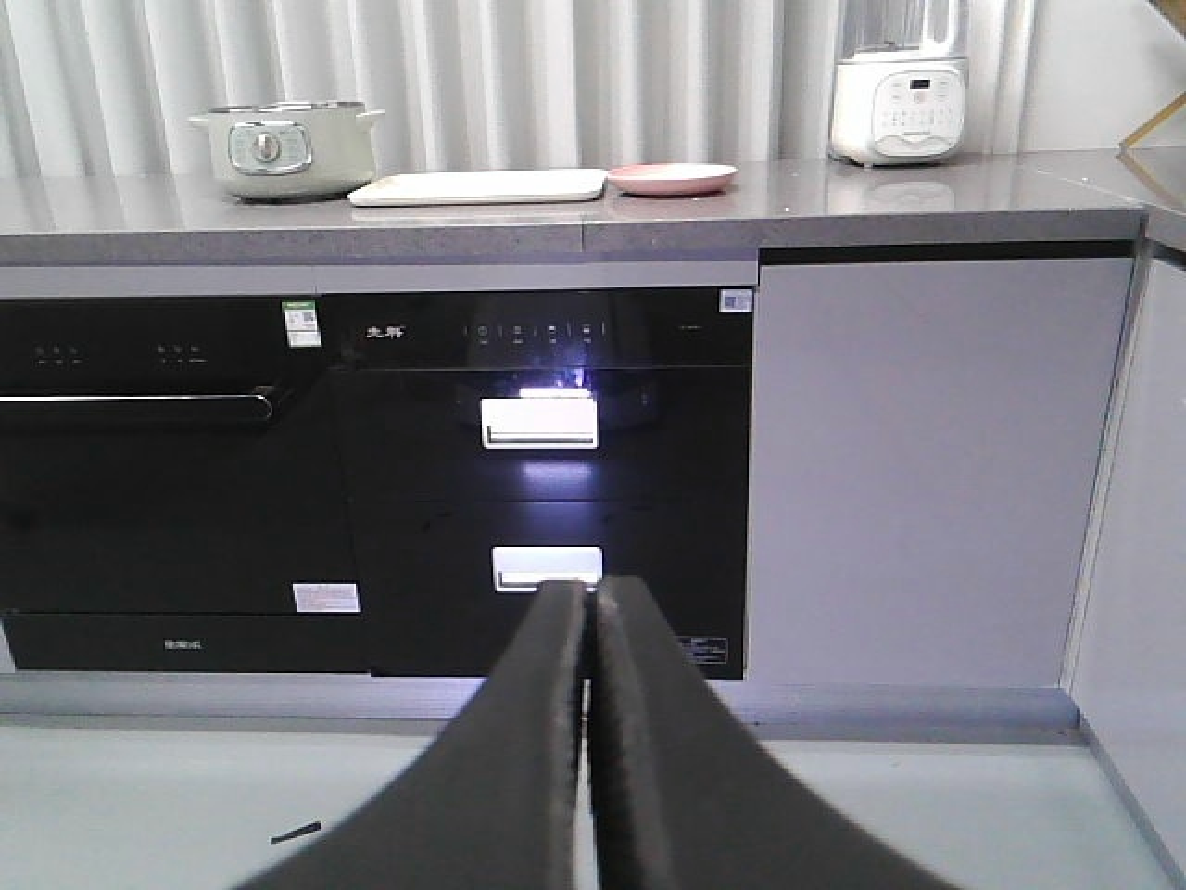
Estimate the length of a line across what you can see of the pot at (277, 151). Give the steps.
Real size: about 23.0 cm
Edge pixels: (212, 151), (371, 151)
Size in pixels = 371 - 212 = 159 px
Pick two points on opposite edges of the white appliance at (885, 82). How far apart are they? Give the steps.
Real size: about 20.6 cm
Edge pixels: (834, 82), (966, 82)
Size in pixels = 966 - 834 = 132 px
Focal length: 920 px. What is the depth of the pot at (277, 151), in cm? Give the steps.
Depth = focal length * real size / size in pixels = 920 * 23.0 / 159 = 133.1 cm
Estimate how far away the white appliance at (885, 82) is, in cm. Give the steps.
Depth = focal length * real size / size in pixels = 920 * 20.6 / 132 = 143.6 cm
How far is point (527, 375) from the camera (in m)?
1.26
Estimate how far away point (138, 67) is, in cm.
180.7
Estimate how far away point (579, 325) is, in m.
1.22
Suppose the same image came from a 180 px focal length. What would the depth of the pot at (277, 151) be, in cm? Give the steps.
Depth = focal length * real size / size in pixels = 180 * 23.0 / 159 = 26.0 cm
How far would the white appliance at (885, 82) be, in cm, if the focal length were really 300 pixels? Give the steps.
Depth = focal length * real size / size in pixels = 300 * 20.6 / 132 = 46.8 cm
